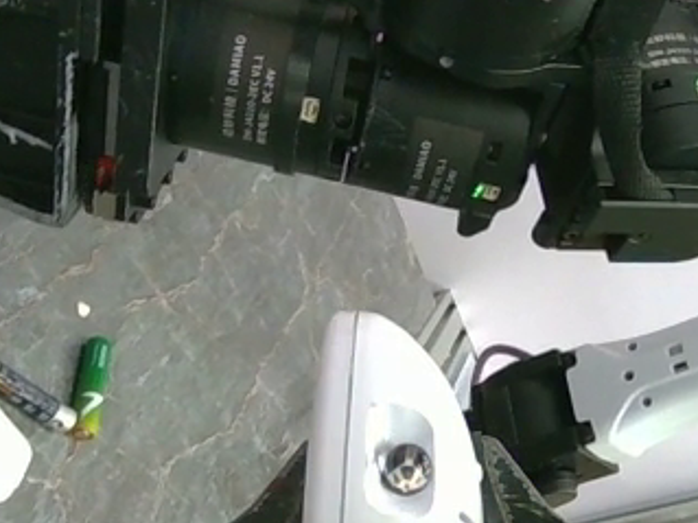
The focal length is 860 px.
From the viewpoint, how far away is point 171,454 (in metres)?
0.38

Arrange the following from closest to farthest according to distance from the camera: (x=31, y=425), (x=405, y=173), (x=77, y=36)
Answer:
(x=77, y=36), (x=405, y=173), (x=31, y=425)

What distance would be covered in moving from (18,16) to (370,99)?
9.8 cm

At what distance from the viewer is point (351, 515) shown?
8.2 centimetres

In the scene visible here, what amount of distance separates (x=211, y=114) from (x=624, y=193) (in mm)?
121

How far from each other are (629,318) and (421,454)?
786 mm

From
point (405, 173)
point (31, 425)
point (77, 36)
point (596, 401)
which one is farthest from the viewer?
point (596, 401)

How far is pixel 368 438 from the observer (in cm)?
8.7

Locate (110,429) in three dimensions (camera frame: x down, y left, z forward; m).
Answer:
(0.068, 0.096, 0.349)

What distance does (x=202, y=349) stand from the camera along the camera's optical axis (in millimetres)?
428

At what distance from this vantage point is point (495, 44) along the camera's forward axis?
0.710 feet

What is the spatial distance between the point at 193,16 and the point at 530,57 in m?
0.09

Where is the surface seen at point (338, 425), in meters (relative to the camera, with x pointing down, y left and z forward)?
(0.017, 0.001, 0.087)

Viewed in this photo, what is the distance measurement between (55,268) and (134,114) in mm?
131

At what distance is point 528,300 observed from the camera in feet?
2.77

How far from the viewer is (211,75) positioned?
0.25 metres

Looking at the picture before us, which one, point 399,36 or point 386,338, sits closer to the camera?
point 386,338

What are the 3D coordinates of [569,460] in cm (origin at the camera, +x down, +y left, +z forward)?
(11.6, -12.9, 48.5)

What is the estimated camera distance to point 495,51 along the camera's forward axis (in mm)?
218

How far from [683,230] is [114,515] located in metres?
0.23

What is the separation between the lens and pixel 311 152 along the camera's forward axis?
256 mm

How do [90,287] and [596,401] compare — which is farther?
[596,401]

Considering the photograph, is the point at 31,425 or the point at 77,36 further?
the point at 31,425
